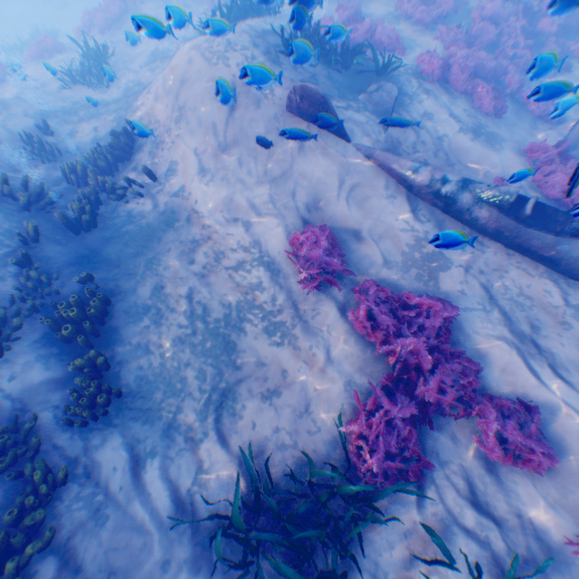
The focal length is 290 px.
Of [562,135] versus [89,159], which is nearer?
[89,159]

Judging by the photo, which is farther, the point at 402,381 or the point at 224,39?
the point at 224,39

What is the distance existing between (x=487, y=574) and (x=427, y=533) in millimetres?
830

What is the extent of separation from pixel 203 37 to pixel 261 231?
7.42 meters

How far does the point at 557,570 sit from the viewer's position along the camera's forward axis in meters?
4.03

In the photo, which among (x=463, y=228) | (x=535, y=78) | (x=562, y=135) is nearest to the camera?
(x=535, y=78)

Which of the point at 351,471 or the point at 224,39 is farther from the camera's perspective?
the point at 224,39

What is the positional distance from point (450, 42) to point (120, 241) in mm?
13520

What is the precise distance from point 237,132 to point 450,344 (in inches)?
289

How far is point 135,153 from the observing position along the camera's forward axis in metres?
8.97

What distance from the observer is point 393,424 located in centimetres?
484

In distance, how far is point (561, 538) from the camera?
13.8 ft

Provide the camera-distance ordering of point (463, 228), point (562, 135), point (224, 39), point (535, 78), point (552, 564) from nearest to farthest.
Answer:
point (552, 564)
point (535, 78)
point (463, 228)
point (224, 39)
point (562, 135)

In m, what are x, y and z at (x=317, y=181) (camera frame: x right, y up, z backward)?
(0.68, 2.65, -7.11)

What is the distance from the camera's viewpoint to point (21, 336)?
597 centimetres

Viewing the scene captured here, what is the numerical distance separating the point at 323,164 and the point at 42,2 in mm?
47077

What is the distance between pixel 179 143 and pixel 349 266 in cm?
600

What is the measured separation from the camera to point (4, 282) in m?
6.26

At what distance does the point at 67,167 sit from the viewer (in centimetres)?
820

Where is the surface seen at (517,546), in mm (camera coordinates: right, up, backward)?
(3328, -3765, -4234)

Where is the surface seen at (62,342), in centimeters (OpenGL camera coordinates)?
(-488, -114, -623)

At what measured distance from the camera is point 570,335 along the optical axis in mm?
5762

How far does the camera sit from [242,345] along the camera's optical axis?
19.9 feet
